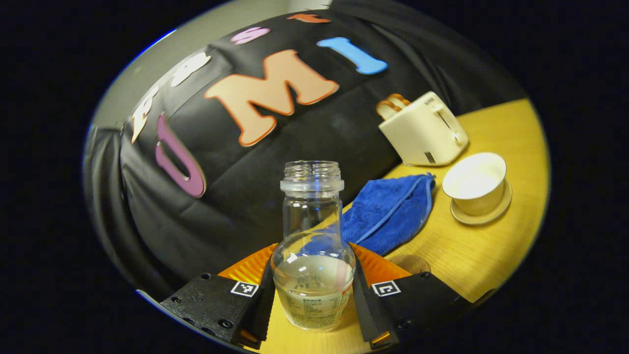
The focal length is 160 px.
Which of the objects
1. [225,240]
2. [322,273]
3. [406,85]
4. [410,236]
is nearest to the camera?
[322,273]

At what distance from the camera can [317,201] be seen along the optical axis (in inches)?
3.32

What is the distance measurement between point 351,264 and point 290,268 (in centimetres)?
3.8

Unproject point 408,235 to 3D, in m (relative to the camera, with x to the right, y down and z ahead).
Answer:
(0.135, 0.089, 0.183)

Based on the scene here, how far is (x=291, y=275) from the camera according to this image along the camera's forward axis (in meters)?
0.076

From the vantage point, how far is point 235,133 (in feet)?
1.402

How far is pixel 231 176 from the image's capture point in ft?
1.491

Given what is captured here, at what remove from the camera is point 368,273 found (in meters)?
0.077

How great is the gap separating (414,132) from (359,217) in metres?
0.239

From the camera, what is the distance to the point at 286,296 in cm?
7.3

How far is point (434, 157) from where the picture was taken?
27.3 centimetres

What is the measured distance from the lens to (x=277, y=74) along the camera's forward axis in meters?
0.404

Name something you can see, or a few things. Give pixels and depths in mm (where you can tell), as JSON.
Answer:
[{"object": "white teacup", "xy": [474, 179]}, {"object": "round coaster", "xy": [412, 263], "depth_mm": 137}, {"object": "clear water bottle", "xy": [313, 255]}]

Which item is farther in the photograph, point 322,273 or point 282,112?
point 282,112

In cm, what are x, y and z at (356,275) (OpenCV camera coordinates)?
(2.7, 6.8, 7.9)

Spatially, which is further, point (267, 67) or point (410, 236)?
point (267, 67)

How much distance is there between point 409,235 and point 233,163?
19.46 inches

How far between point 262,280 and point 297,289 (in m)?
0.021
